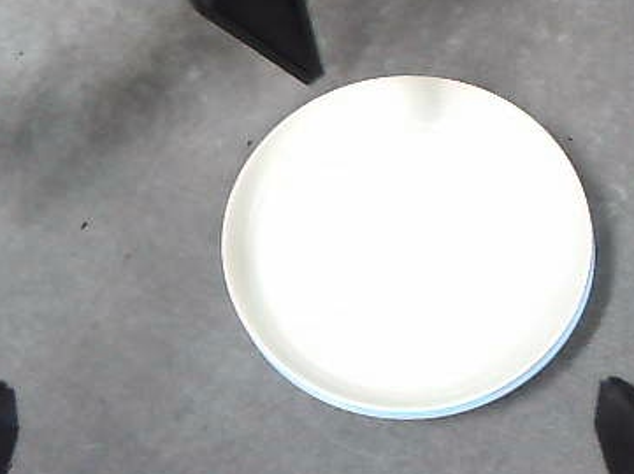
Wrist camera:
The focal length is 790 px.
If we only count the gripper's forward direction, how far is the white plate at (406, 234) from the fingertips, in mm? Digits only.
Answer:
325
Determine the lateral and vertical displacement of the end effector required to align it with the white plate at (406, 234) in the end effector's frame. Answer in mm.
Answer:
right 59, down 107
